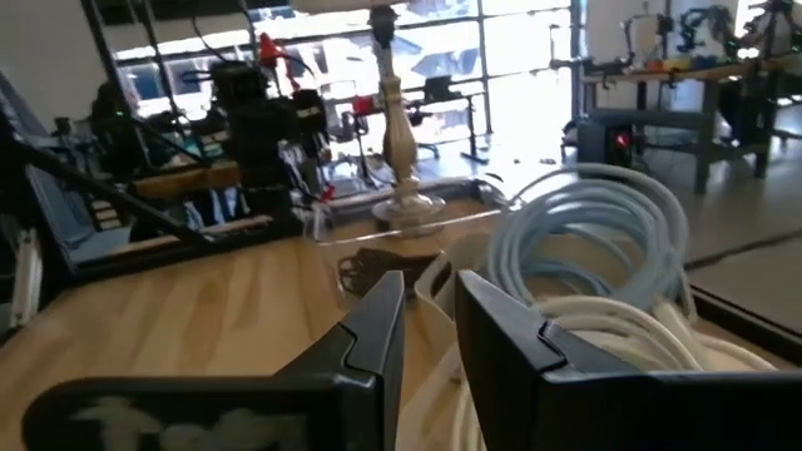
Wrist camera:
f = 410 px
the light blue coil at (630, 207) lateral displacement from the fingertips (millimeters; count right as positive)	171
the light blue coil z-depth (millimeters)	320
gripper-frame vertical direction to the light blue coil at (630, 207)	down
